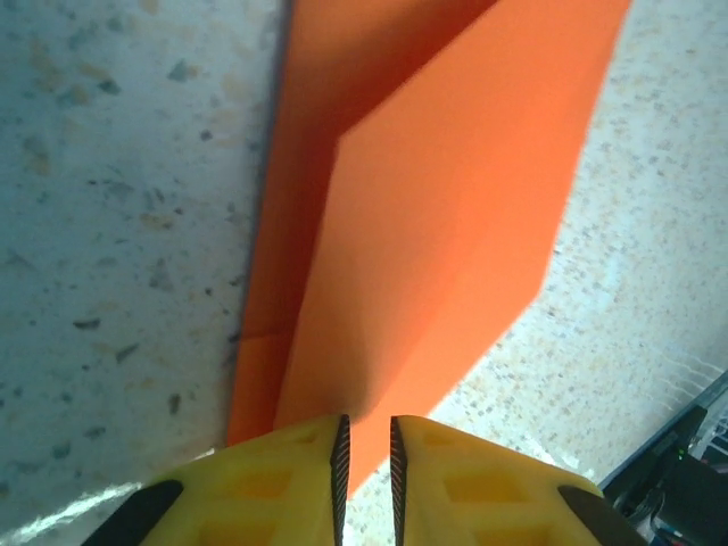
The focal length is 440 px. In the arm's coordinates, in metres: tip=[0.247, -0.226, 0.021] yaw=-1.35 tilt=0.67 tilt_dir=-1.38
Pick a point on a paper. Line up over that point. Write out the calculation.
Paper: pixel (444, 228)
Going straight down, the gripper lands at: (349, 414)
Offset right in the picture ≈ 0.023 m
Offset up in the picture ≈ 0.039 m
Picture right, in the arm's axes = (cos(yaw), sin(yaw)) = (cos(-1.35), sin(-1.35)) = (0.219, -0.976)
Picture up, in the arm's axes = (-sin(yaw), cos(yaw)) = (0.976, 0.219)
Move = offset right * picture right + offset up * picture up = 0.023 * (0.219, -0.976) + 0.039 * (0.976, 0.219) = (0.043, -0.014) m
Target = tip + move = (0.247, -0.226) + (0.043, -0.014) = (0.290, -0.240) m
Length of the move = sqrt(0.043^2 + (-0.014)^2) = 0.045 m
Lined up already (within 0.02 m)? 0.045 >= 0.02, so no
